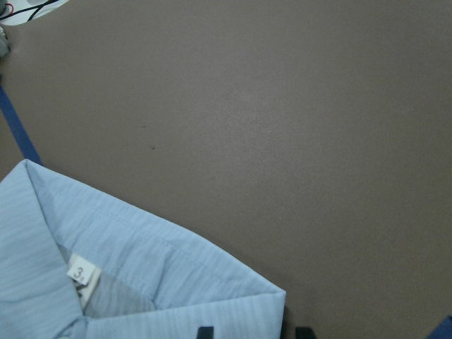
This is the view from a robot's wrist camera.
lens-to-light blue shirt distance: 18.3 cm
